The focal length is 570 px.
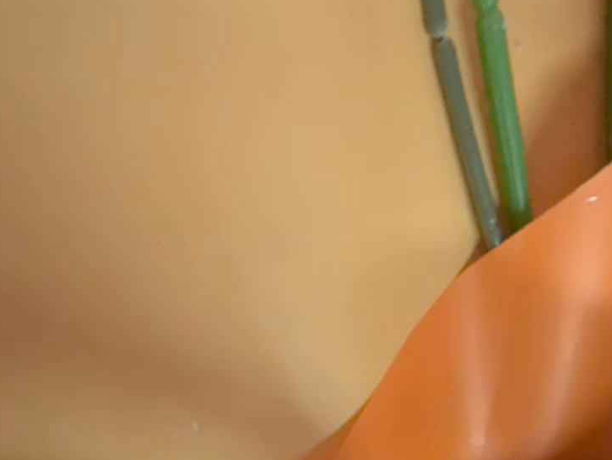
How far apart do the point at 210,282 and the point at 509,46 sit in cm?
7.6

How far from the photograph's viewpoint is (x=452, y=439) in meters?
0.117

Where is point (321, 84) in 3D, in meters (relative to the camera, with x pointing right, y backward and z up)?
(0.003, -0.101, 0.022)

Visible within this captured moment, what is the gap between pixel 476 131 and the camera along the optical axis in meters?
0.117

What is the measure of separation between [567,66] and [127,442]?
11.5cm

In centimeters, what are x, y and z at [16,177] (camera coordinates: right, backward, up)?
(-4.0, -8.4, 0.6)

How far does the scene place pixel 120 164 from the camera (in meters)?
0.089

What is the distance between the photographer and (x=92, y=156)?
0.087 m

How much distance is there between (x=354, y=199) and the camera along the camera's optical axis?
0.348 feet

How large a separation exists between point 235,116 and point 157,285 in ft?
0.093

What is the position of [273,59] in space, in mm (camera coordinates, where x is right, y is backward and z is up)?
(-5, -96, 25)

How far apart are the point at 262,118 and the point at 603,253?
0.075 m

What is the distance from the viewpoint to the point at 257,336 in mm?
101

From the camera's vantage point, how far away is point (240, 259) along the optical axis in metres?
0.098

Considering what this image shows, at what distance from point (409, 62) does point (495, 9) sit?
22mm

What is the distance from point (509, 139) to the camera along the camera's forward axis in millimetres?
116

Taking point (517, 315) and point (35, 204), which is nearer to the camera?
point (35, 204)

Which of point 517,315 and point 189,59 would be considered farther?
point 517,315

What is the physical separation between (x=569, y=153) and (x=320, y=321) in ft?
0.232

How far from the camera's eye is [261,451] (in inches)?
4.07

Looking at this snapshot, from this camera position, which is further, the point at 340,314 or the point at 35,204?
the point at 340,314
